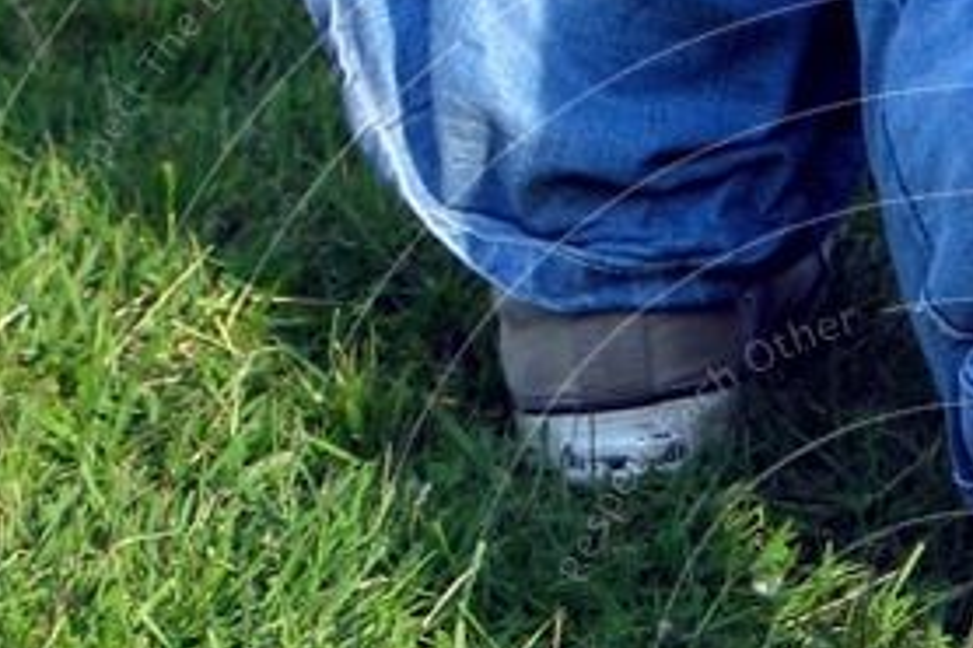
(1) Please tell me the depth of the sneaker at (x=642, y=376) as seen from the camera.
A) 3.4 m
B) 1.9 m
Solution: B) 1.9 m
